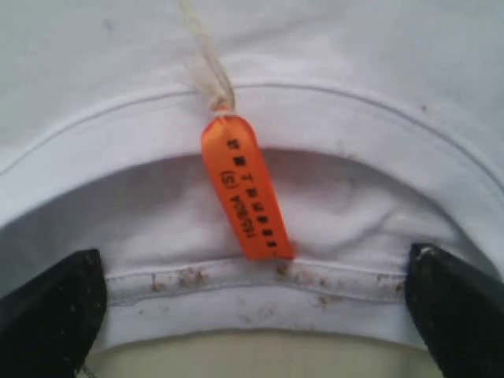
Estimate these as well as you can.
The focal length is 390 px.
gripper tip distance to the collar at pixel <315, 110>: 53 mm
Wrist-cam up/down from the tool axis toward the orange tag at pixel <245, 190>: up
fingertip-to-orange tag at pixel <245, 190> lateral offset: 3 mm left
